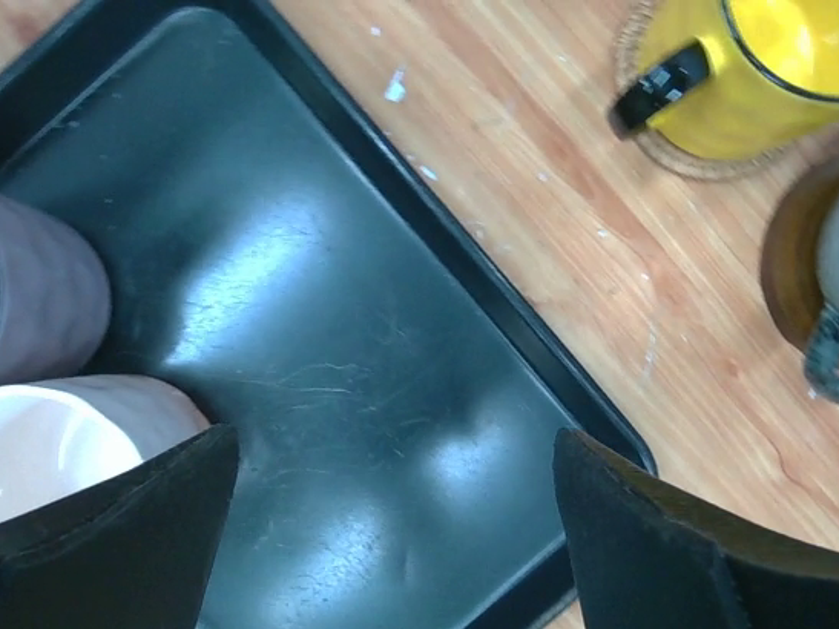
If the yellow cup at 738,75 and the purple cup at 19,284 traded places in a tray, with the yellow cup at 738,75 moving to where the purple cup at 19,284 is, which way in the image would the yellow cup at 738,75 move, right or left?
left
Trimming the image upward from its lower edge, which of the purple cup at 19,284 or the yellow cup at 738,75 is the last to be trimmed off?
the yellow cup
